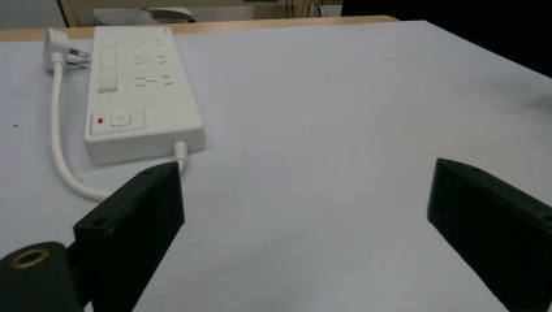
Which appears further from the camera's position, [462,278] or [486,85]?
[486,85]

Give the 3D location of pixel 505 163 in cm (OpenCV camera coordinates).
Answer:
(23.9, 0.7, 29.2)

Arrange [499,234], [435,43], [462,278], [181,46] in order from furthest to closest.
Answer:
[435,43], [181,46], [462,278], [499,234]

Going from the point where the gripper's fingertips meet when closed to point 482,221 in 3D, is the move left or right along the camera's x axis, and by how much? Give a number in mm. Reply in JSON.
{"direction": "right", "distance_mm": 45}

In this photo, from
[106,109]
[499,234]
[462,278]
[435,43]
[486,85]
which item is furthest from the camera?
[435,43]

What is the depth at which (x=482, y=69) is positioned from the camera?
482mm

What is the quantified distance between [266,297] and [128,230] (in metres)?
0.12

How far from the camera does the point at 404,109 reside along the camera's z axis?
1.131 feet

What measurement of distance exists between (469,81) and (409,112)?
0.596ft

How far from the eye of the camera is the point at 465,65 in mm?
485

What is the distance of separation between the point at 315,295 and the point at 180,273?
81 millimetres

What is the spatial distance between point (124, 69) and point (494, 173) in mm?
378

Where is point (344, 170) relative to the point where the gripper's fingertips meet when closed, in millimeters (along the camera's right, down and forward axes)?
(51, 6, 137)

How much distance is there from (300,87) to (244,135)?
4.73 inches

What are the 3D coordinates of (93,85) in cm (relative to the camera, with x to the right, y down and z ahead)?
(-16.2, -6.3, 24.8)

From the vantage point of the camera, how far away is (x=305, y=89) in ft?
1.14

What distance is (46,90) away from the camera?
0.27 m

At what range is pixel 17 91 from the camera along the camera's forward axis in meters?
0.26

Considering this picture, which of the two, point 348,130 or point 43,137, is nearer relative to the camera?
point 43,137

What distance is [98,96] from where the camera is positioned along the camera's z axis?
23.7 centimetres

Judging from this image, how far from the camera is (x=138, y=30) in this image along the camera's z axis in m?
0.34

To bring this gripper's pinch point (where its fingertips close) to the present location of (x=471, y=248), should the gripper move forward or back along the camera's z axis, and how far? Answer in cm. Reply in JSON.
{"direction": "back", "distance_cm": 3.5}

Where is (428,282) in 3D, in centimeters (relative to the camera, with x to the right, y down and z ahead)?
(10.0, 8.3, 18.3)

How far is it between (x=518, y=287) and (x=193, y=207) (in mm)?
178

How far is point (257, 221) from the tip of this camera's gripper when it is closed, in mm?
97

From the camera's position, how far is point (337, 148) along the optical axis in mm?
272

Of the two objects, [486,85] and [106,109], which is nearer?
[106,109]
